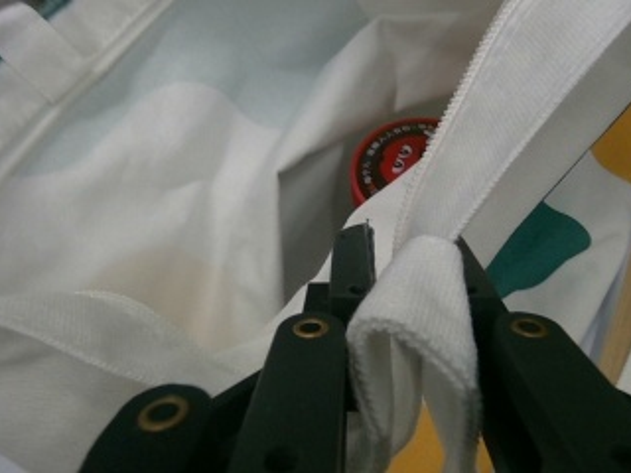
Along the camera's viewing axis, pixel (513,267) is 22 centimeters out.
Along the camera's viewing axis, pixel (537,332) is 7 centimeters out.
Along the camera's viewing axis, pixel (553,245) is 22 centimeters out.
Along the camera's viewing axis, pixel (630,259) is 20 centimeters out.
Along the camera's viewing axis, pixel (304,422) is 5 centimeters out.
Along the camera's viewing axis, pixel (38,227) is 23 centimeters out.
